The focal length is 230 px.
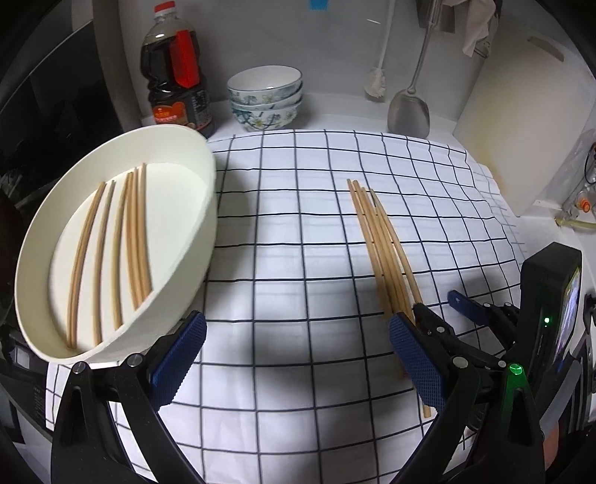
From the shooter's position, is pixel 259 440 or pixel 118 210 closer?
pixel 259 440

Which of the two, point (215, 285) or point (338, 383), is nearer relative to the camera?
point (338, 383)

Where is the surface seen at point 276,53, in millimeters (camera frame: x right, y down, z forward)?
(-38, -343, 291)

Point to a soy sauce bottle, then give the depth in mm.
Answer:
(177, 75), 226 mm

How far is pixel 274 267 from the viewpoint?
0.715 ft

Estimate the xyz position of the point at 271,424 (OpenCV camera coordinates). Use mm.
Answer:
(-21, 138, 141)

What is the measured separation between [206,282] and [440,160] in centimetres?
40.5

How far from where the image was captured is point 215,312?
0.19 m

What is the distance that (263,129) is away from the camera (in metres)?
0.32

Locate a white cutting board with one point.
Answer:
(522, 123)

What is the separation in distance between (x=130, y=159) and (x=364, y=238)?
1.096ft

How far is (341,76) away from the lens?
1.114 feet

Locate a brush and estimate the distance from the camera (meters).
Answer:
[378, 80], 0.329 meters

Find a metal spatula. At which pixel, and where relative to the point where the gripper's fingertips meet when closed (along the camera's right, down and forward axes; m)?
[408, 108], offset (0.192, -0.279, 0.179)

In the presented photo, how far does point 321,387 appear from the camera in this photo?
0.16 m

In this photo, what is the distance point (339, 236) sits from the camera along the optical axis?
24.2 centimetres

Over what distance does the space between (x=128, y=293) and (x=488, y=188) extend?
1.888 ft

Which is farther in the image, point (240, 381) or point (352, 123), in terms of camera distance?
point (352, 123)

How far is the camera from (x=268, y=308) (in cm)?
19.6

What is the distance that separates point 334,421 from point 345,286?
0.410 ft

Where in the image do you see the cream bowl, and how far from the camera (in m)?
(209, 209), 0.157 m

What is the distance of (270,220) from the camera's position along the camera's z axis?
0.810 feet
